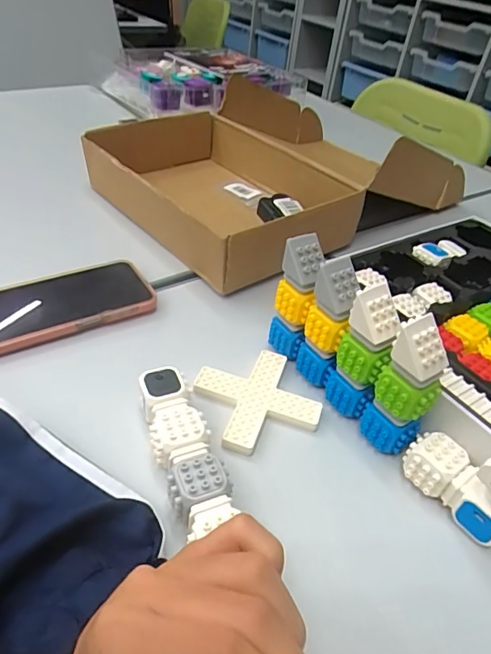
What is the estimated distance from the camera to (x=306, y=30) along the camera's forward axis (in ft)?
7.113

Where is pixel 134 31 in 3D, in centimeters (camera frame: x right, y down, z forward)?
(-37.4, -99.3, 156.1)

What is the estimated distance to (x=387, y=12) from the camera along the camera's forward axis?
1881mm

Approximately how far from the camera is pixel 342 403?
1.193ft

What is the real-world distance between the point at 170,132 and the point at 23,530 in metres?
0.588

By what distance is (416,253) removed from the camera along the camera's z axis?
0.488 meters

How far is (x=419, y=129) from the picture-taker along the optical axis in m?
1.120

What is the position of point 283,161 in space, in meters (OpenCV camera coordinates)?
(0.050, -0.223, 0.623)

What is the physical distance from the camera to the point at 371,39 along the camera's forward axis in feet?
6.388

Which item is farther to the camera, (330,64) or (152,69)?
(330,64)

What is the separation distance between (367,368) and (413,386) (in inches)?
1.48

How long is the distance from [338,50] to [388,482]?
2.204 metres

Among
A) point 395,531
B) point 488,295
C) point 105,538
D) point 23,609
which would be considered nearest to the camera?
point 23,609

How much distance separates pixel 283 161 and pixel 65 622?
0.564 m

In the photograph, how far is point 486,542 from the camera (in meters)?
0.297

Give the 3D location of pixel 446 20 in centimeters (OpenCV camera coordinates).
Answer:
(72.8, -111.2, 168.4)

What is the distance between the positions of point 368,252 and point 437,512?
0.256 meters

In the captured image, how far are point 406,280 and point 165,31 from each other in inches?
58.75

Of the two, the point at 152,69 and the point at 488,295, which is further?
the point at 152,69

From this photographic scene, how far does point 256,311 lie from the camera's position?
1.570ft

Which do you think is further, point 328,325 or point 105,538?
point 328,325

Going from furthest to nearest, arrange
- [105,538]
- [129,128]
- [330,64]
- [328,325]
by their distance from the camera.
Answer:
[330,64] > [129,128] > [328,325] > [105,538]

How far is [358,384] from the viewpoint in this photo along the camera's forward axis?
34.8cm
